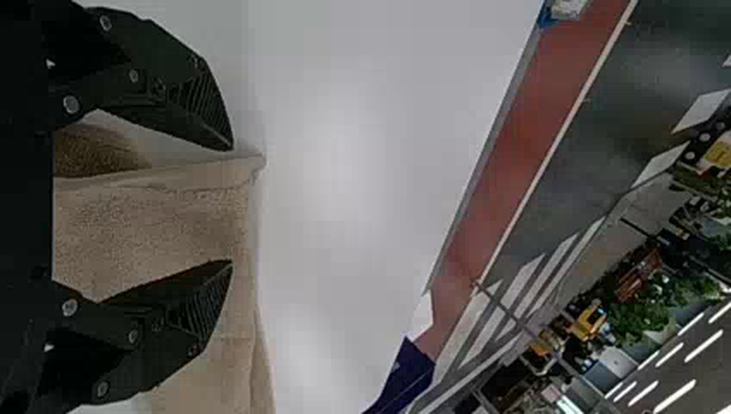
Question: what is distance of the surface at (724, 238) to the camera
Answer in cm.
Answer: 793.5

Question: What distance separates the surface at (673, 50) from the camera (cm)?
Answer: 324.1

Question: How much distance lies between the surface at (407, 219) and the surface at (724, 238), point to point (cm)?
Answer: 1070.4

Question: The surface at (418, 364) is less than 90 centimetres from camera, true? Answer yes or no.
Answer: No

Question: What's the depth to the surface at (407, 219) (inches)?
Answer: 18.8

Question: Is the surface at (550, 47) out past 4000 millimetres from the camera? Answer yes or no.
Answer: No

